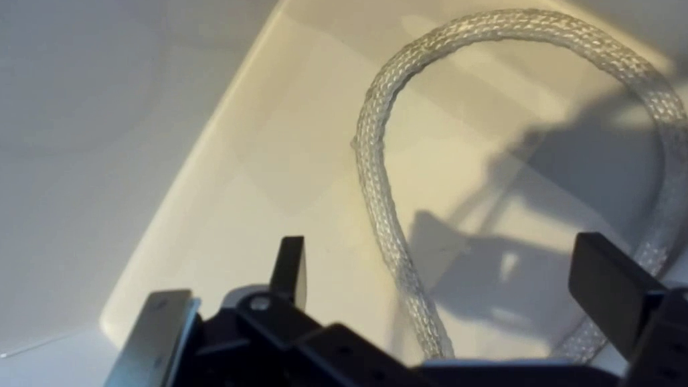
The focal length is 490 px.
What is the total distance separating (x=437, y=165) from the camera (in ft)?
0.912

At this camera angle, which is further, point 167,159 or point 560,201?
point 167,159

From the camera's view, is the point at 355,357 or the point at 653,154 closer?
the point at 355,357

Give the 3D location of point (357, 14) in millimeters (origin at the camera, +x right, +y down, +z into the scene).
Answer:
(8, -107, 296)

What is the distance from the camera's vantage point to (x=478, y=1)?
0.268 metres

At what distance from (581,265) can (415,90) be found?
0.510 feet

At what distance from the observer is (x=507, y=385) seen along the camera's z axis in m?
0.088

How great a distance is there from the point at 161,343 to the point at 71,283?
10.72 inches

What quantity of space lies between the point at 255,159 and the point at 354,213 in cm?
7.6

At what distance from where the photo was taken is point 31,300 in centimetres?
31.0

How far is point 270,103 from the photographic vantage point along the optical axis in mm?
317

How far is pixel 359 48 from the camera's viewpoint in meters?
0.295

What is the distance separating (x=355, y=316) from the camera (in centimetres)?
29.6

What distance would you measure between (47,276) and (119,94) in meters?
0.132

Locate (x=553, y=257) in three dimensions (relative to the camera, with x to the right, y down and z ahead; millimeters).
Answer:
(110, 34, 256)

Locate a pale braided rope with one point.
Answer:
(527, 25)

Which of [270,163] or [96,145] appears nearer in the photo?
[96,145]

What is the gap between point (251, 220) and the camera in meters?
0.324
